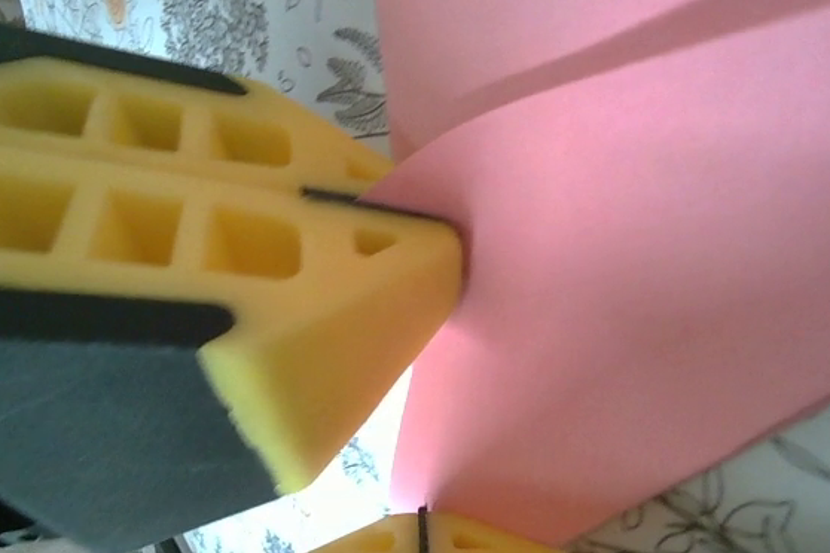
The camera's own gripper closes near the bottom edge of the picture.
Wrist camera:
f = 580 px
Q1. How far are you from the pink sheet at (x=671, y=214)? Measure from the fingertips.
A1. ~6 centimetres

